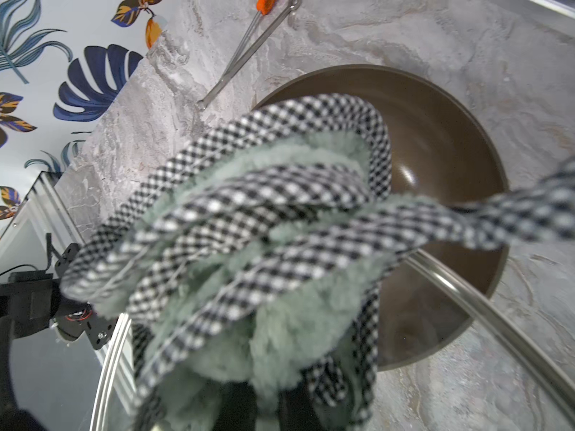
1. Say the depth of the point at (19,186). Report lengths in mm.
555
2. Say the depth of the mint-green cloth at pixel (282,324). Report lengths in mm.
68
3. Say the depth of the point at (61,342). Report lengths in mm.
442
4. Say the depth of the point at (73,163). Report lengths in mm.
507
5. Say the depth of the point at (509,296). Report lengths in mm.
297
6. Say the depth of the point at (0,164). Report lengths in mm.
501
